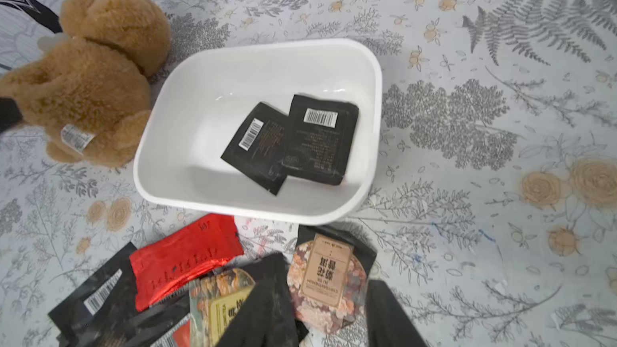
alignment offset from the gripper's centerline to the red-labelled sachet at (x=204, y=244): Left 11cm; down 11cm.
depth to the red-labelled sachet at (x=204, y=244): 26cm.
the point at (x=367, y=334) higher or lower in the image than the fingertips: Lower.
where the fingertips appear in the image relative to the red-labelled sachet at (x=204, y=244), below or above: Below.
